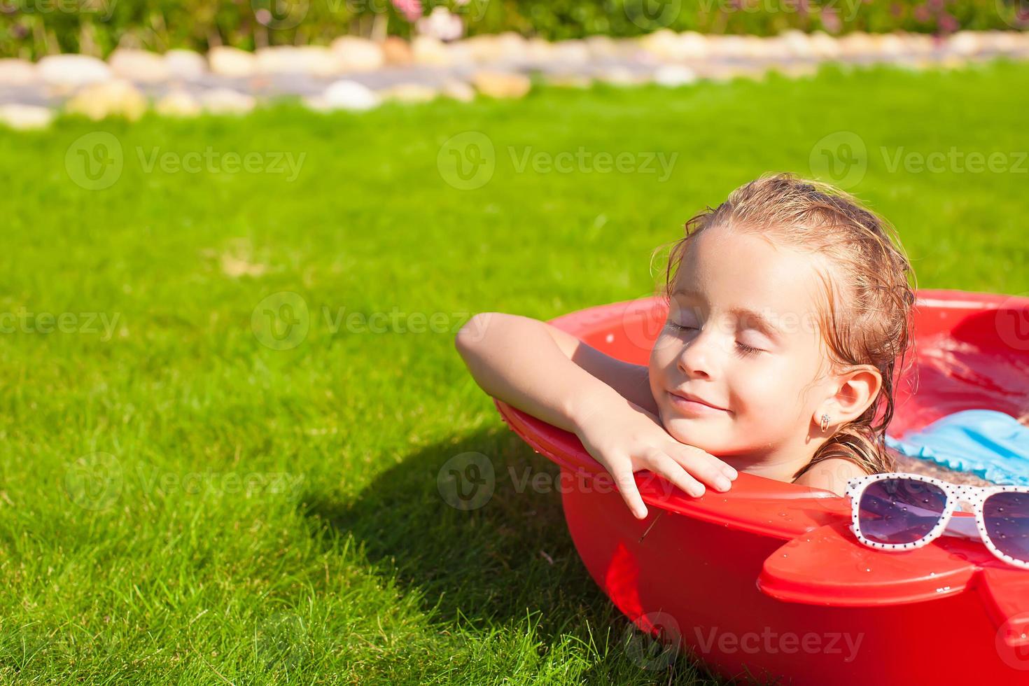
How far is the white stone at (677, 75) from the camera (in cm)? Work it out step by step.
Opposite edges: (652, 76), (697, 76)
Actual size ≈ 38.4 cm
Size in the image = 697 − 652 = 45 px
Focal length ≈ 990 px
Distance = focal length × actual size / size in the image = 990 × 38.4 / 45 = 844.8 cm
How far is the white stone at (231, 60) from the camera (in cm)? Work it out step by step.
Opposite edges: (207, 61), (255, 61)
Actual size ≈ 33.5 cm
Size in the image = 255 − 207 = 48 px
Distance = focal length × actual size / size in the image = 990 × 33.5 / 48 = 690.9 cm
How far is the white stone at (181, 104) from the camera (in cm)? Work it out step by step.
Opposite edges: (155, 105), (200, 105)
Actual size ≈ 25.9 cm
Size in the image = 200 − 155 = 45 px
Distance = focal length × actual size / size in the image = 990 × 25.9 / 45 = 569.8 cm
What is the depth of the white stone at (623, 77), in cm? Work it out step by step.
Opposite edges: (599, 77), (647, 78)
Actual size ≈ 39.8 cm
Size in the image = √((647 − 599)² + (78 − 77)²) = 48 px
Distance = focal length × actual size / size in the image = 990 × 39.8 / 48 = 820.9 cm
